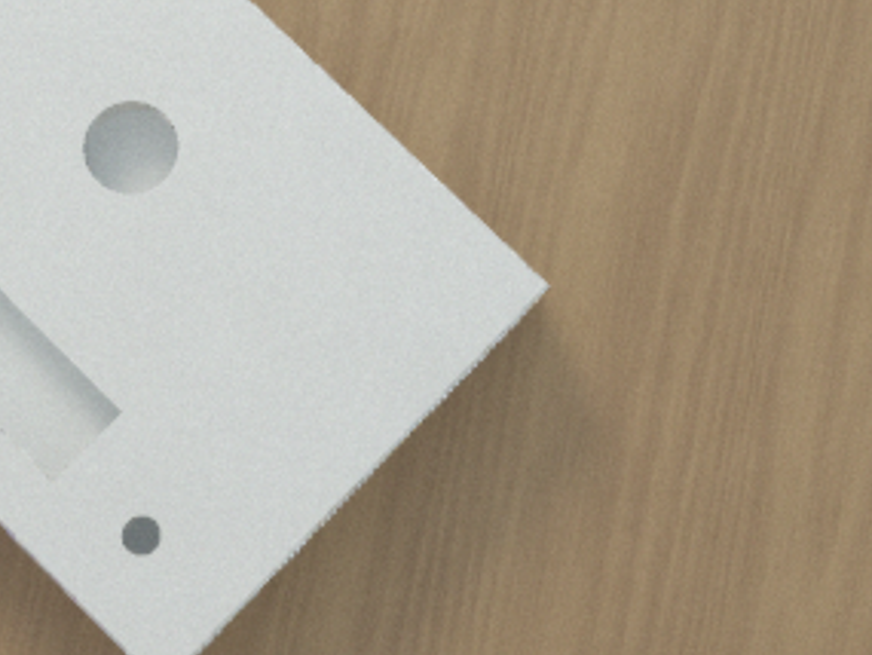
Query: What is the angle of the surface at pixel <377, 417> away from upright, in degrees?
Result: 90°.
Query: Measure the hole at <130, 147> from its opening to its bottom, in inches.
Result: 0.2 inches.
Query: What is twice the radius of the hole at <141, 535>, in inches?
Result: 0.2 inches.
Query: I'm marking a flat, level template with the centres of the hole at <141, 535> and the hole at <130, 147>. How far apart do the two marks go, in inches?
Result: 2.1 inches.
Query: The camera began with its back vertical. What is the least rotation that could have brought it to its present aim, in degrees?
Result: 83°.
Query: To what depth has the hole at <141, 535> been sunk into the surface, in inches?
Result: 0.3 inches.
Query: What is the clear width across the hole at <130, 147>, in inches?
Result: 0.5 inches.
